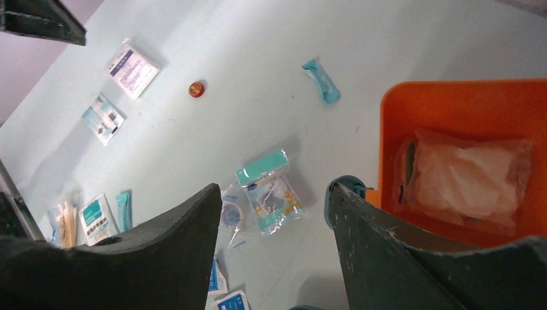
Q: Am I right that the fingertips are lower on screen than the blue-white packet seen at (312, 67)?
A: Yes
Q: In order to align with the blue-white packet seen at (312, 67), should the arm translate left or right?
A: Right
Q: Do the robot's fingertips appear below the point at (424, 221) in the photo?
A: No
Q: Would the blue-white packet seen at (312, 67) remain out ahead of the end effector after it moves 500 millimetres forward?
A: No
